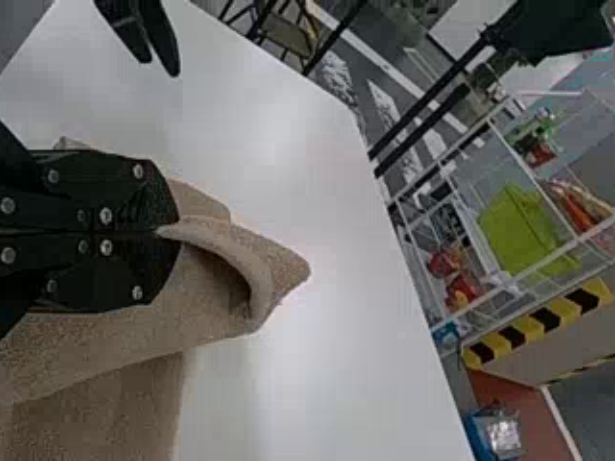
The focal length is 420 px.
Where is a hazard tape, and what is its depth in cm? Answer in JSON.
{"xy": [565, 308], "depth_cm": 195.1}
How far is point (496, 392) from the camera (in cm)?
236.8
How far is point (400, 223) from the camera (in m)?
2.32
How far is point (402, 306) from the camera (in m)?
0.62
